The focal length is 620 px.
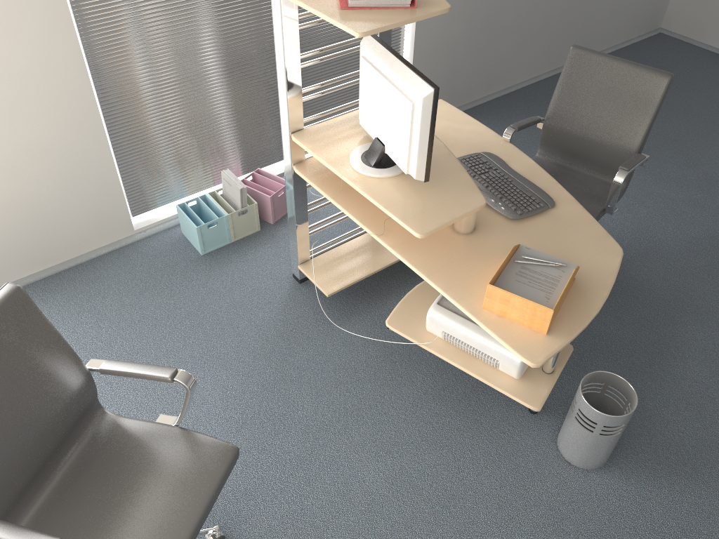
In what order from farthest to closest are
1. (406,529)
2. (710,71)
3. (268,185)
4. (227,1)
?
(710,71)
(268,185)
(227,1)
(406,529)

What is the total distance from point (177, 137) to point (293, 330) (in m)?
1.27

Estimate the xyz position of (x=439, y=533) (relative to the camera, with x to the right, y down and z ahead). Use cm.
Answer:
(30, 97, 229)

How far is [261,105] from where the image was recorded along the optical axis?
3.60 m

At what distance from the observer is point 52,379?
70.8 inches

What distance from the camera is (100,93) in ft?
9.80

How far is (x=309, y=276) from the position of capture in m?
3.09

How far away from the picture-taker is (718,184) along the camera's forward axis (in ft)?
13.0

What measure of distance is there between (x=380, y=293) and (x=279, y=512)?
1237 mm

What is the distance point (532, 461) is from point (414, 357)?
2.26ft

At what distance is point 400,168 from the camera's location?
2.43 meters

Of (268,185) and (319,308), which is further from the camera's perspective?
(268,185)

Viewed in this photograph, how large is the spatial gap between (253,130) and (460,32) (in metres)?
1.60

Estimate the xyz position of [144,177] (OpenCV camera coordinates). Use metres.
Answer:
(-1.17, -0.50, 3.39)

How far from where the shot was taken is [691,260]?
3.43 metres

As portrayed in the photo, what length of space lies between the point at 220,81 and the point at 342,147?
1158 mm

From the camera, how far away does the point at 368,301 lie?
10.4ft

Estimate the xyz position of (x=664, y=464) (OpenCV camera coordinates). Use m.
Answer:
(1.23, 0.79, 2.51)

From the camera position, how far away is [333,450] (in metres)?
2.53

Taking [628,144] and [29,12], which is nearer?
[29,12]

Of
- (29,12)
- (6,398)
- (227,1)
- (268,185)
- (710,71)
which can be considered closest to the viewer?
(6,398)

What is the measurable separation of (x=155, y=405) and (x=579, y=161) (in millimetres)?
2334
